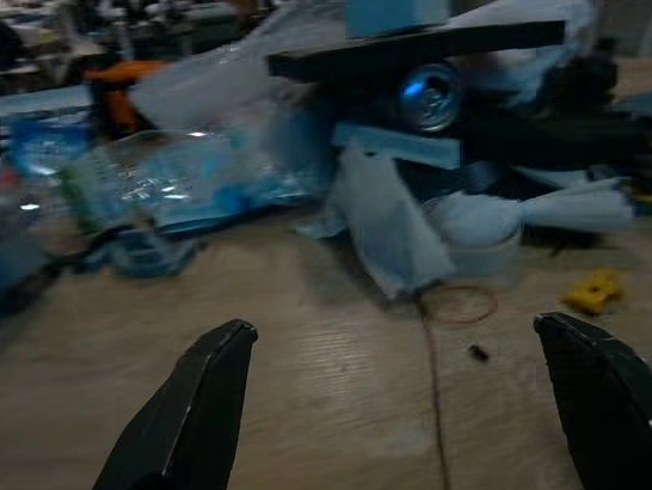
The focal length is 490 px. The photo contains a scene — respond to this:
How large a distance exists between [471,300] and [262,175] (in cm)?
20.5

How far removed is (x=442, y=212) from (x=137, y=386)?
23.1 centimetres

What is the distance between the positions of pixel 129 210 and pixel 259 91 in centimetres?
17.1

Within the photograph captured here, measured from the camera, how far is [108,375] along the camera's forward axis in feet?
0.95

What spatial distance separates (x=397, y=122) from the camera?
1.347 ft

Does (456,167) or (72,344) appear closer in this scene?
(72,344)

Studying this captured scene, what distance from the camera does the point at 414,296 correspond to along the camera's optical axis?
33.4 centimetres

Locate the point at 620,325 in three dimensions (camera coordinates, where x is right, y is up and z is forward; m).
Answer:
(0.188, -0.051, 0.297)

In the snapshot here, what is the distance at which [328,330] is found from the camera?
1.024ft

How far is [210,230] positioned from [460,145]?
8.83 inches

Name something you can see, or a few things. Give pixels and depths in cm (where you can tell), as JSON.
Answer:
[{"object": "yellow scrap", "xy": [594, 289], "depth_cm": 31.6}, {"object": "rubber band", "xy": [461, 301]}]

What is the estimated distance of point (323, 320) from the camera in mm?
320

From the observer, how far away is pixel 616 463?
7.6cm

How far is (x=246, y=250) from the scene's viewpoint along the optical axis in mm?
393

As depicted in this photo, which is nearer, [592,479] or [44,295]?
[592,479]

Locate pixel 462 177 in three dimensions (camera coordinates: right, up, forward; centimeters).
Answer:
(11.4, 5.6, 40.1)

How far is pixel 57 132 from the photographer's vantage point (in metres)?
0.53

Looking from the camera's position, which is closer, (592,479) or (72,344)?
(592,479)
